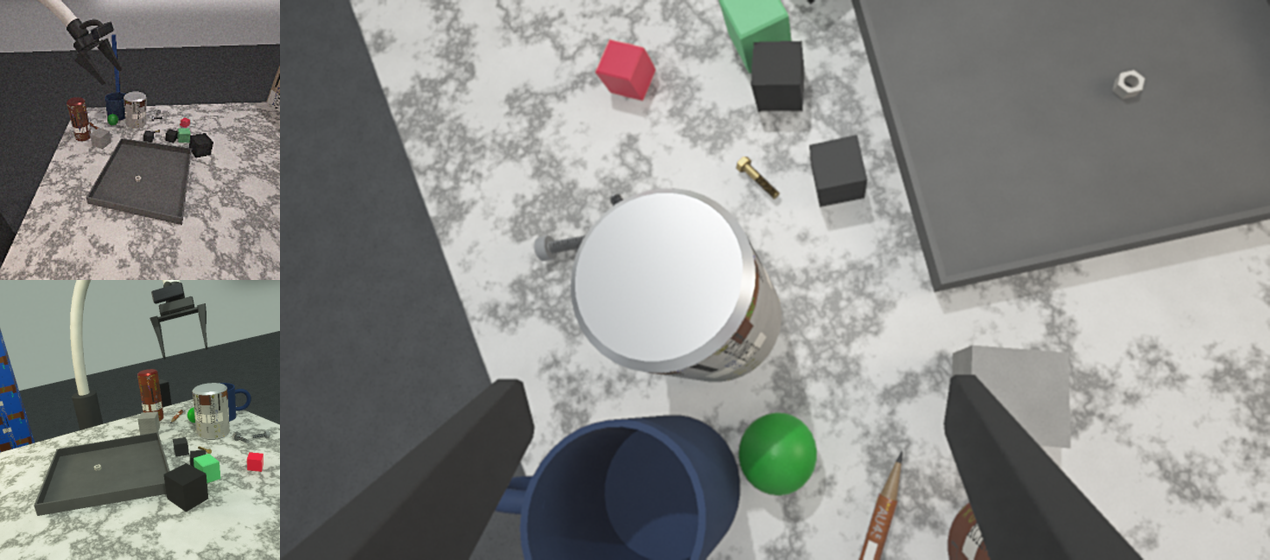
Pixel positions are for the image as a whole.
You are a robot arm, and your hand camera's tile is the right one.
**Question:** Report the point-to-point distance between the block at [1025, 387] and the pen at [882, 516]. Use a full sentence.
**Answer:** The Euclidean distance from the block at [1025, 387] to the pen at [882, 516] measures 0.096 m.

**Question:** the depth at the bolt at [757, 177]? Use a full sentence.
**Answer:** The estimated depth of the bolt at [757, 177] from the camera is 0.315 m.

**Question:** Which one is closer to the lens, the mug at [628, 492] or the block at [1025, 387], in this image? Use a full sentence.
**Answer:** The mug at [628, 492] and the block at [1025, 387] differ in depth, and the closer of them is the block.

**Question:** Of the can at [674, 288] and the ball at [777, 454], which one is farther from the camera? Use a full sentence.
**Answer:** Comparing how far the ball at [777, 454] and the can at [674, 288] are from the camera, the farther is the ball.

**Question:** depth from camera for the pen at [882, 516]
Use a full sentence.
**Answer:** In camera coordinates, the pen at [882, 516] has a depth of 0.263 m.

